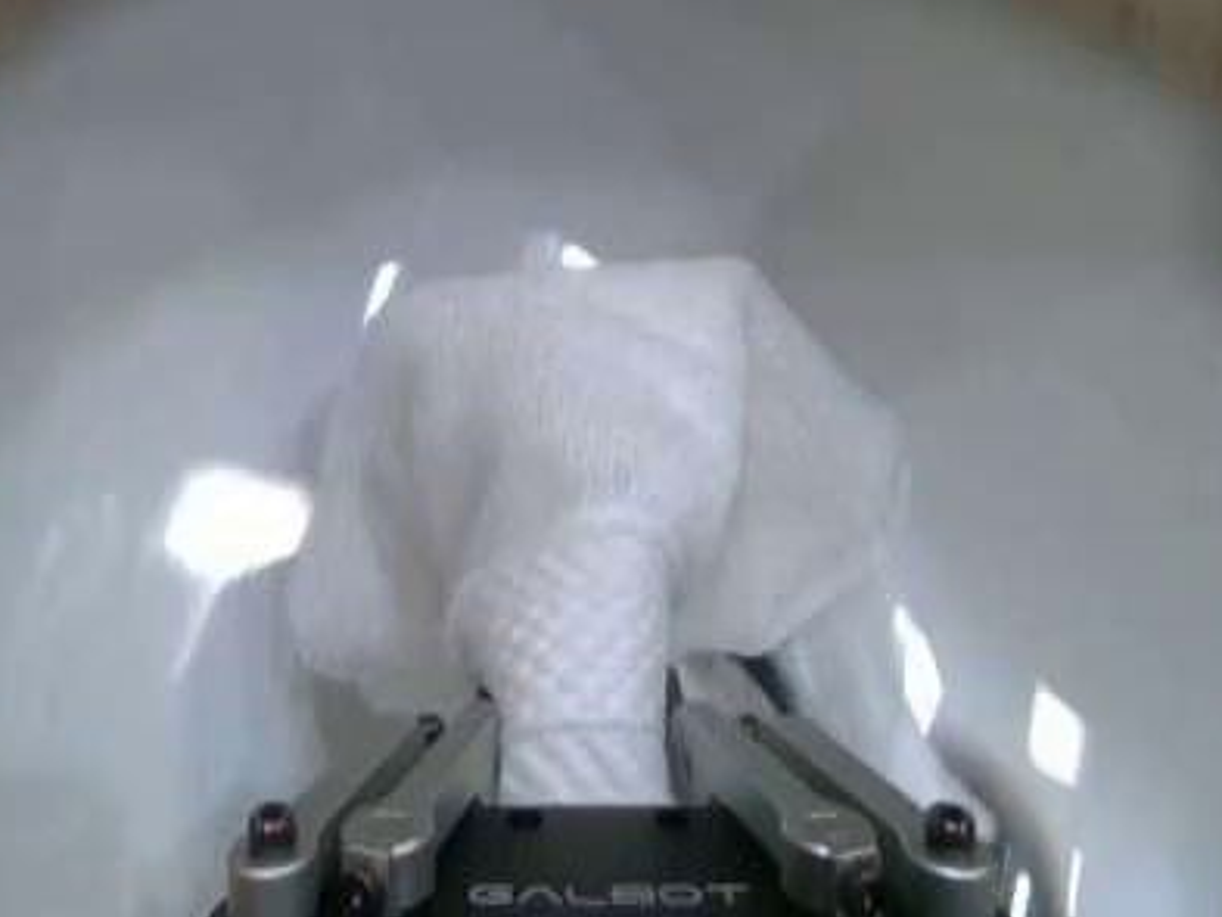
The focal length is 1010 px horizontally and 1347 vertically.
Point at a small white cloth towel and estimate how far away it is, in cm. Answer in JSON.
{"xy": [598, 477], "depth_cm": 18.1}
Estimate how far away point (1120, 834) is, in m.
0.279
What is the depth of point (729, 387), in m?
0.198
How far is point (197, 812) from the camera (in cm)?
22.3
